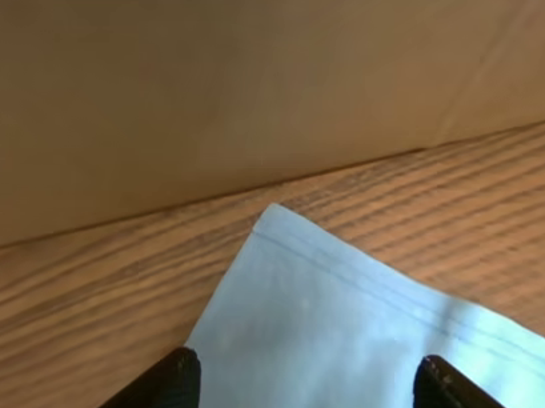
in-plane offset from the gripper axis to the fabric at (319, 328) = Right by 0.2 in; down by 1.9 in.
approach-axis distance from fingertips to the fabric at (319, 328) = 2.8 in.
